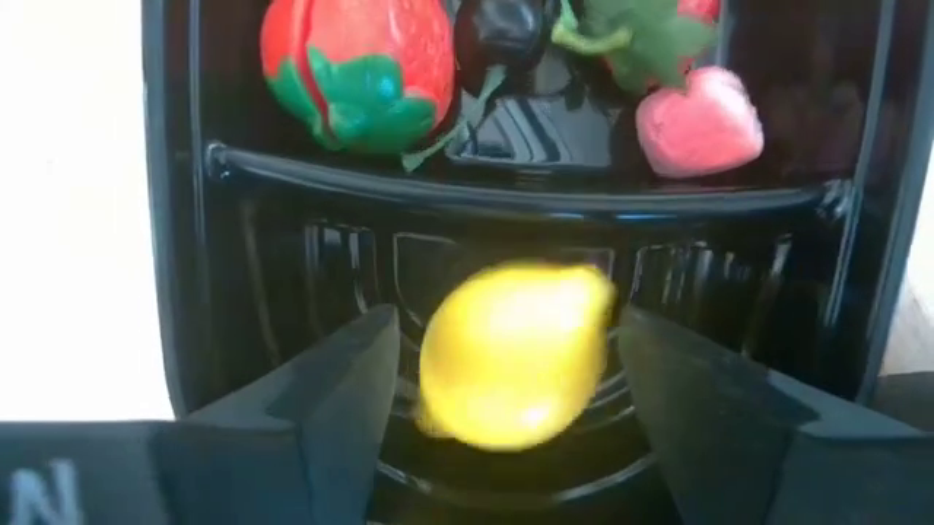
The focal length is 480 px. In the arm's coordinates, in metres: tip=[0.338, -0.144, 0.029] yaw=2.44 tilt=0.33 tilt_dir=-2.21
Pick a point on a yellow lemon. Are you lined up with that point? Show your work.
Yellow lemon: pixel (514, 371)
Spot straight below the gripper: (514, 343)
Gap right in the image: about 0.000 m
Gap up in the image: about -0.006 m
Image right, in the arm's axes = (cos(yaw), sin(yaw)) = (cos(2.44), sin(2.44)) = (-0.764, 0.645)
Image up, in the arm's axes = (-sin(yaw), cos(yaw)) = (-0.645, -0.764)
Move = gap right * image right + gap up * image up = 0.000 * (-0.764, 0.645) + (-0.006) * (-0.645, -0.764) = (0.004, 0.005) m
Goal = tip + move = (0.338, -0.144) + (0.004, 0.005) = (0.342, -0.139) m
Length of the move = sqrt(0.004^2 + 0.005^2) = 0.006 m
Lined up (within 0.02 m)? 0.006 < 0.02, so yes
